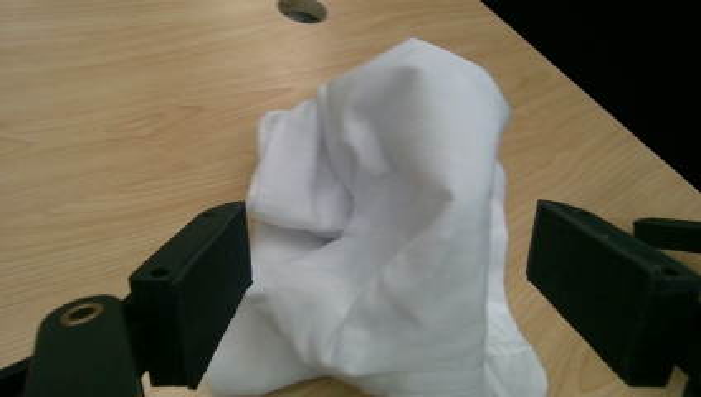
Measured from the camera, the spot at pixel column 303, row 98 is 285 mm away.
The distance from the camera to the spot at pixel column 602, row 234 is 76 mm.
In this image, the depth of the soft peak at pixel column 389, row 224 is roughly 167 mm.
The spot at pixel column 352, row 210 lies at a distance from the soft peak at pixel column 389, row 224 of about 33 mm.
